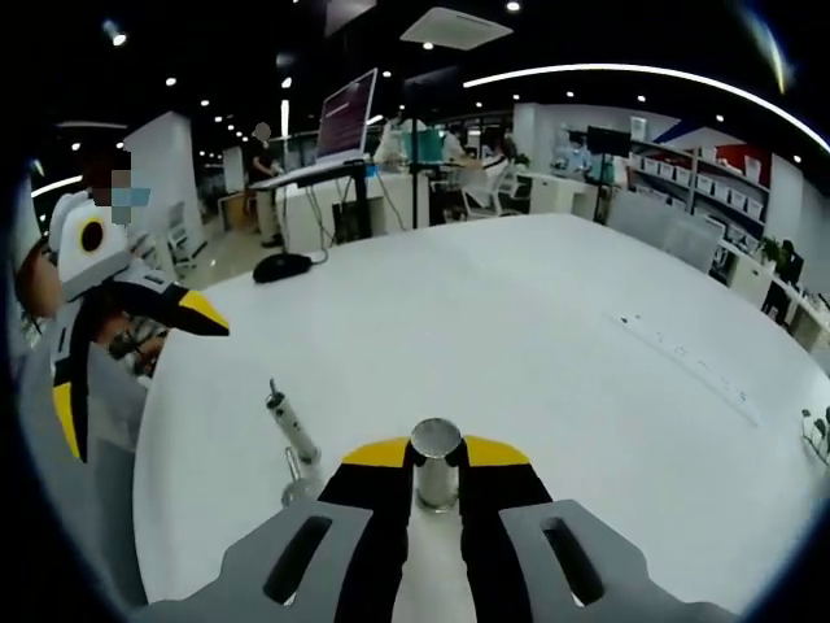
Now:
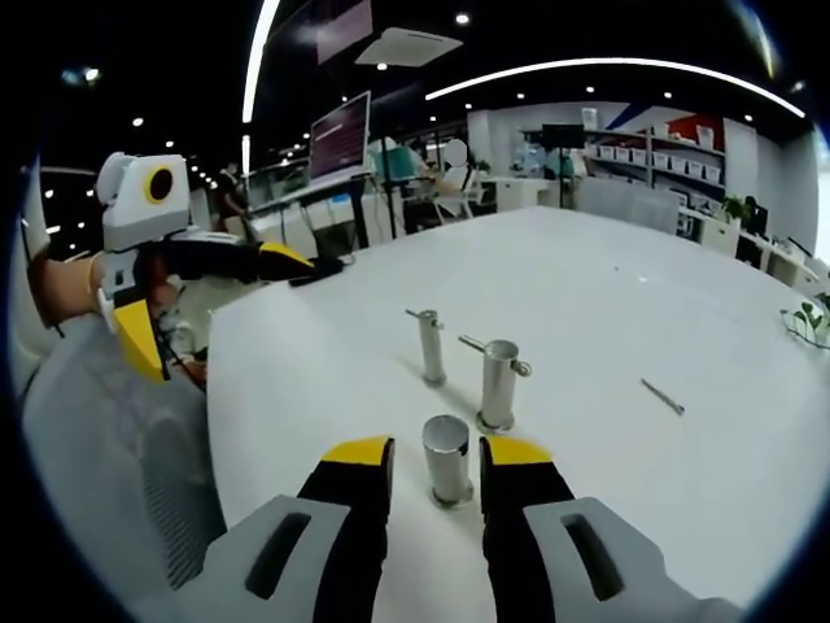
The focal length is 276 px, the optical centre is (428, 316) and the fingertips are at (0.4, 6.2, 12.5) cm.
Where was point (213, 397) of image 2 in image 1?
[152, 396]
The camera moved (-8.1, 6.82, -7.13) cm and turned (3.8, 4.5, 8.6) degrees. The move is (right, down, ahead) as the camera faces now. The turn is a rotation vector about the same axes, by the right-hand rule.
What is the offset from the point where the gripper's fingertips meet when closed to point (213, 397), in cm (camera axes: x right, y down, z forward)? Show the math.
Match in image 1: (152, 396)
Lens distortion: too large to triangulate
Depth ~ 21.1 cm
Right of the camera ~ -22.2 cm
Down from the camera ~ 8.4 cm
From the fingertips = (right, down, depth) - fingertips = (-22.2, 8.4, 21.1) - (0.4, 6.2, 12.5) = (-22.6, 2.2, 8.6) cm
Would the fingertips close on that exact spot? no
